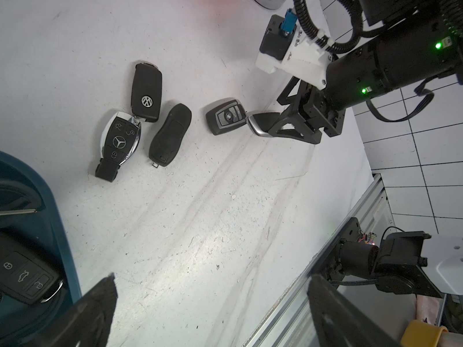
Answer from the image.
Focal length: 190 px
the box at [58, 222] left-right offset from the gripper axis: left 10.5 centimeters
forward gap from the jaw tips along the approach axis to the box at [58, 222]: 4.5 centimeters
